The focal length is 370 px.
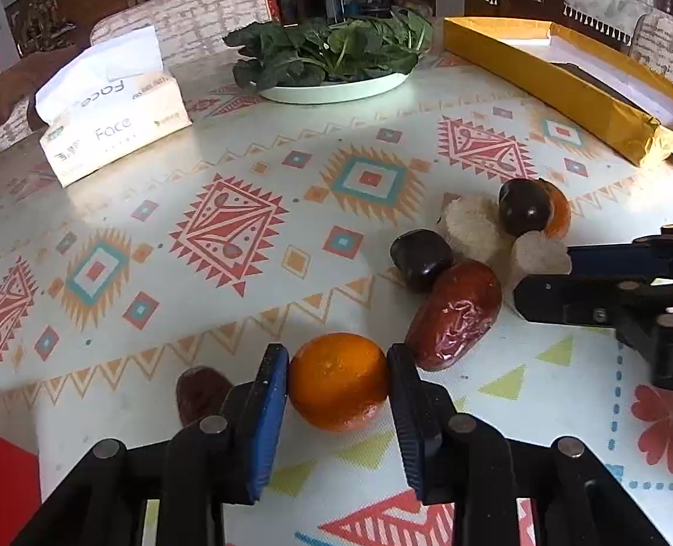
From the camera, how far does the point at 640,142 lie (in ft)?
0.66

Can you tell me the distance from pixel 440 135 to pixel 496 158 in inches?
1.83

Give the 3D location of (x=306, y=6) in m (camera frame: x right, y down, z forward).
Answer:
(-0.321, -2.836, 3.129)

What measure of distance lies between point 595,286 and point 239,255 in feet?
0.54

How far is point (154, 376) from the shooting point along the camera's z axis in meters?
0.15

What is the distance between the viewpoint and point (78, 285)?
0.613ft

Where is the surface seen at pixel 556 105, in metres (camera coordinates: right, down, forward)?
(0.208, -0.156, 0.273)

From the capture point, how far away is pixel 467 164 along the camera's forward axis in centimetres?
22.5

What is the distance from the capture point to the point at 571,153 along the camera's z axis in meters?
0.23

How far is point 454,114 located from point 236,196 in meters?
0.19

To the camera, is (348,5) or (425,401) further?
(348,5)

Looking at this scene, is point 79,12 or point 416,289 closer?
point 416,289

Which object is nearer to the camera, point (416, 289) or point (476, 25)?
point (416, 289)

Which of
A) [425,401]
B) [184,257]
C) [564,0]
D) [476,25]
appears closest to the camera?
[425,401]

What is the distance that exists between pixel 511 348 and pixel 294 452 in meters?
0.10

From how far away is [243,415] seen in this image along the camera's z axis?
0.276 ft

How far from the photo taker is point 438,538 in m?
0.10

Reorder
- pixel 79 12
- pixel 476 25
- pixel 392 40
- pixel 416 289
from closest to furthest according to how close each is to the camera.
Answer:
1. pixel 416 289
2. pixel 392 40
3. pixel 476 25
4. pixel 79 12

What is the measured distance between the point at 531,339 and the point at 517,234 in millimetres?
47

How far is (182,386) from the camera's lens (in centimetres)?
11.9

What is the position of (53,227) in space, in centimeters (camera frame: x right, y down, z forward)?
(-23.2, -3.5, 23.2)

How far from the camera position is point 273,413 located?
0.09m

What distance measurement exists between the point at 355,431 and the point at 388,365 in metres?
0.03
